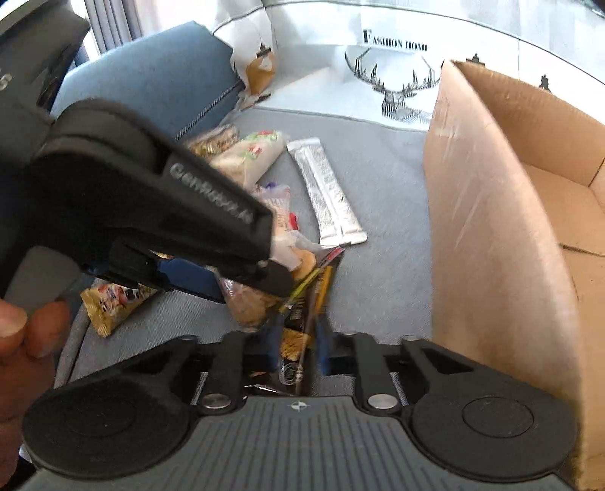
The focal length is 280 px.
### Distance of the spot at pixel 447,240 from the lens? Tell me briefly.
Approximately 7.2 inches.

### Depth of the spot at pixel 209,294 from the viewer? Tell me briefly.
7.0 inches from the camera.

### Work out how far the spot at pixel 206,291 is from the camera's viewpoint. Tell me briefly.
Estimated at 6.9 inches.

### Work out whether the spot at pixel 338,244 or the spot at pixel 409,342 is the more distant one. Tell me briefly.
That's the spot at pixel 338,244.

